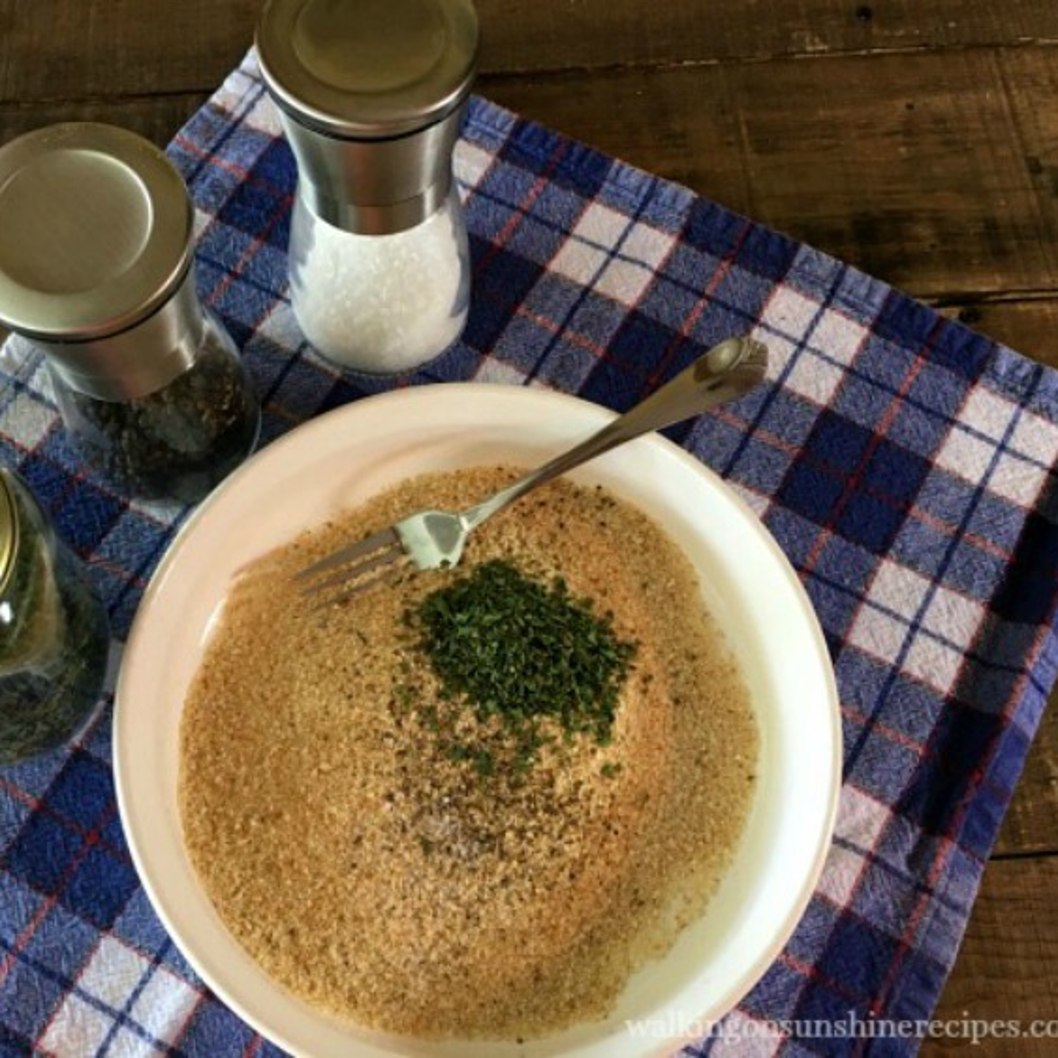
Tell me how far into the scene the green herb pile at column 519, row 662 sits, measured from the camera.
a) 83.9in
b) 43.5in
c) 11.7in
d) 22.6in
d)
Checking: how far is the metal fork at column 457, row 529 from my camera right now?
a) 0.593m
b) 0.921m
a)
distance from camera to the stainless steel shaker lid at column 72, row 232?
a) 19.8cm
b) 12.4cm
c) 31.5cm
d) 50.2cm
d)
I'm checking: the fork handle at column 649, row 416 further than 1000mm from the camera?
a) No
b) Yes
a)
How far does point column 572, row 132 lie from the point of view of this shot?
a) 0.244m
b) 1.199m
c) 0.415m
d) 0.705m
d)
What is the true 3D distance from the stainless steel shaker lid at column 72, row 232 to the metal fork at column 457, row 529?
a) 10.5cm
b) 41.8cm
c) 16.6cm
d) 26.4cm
c)
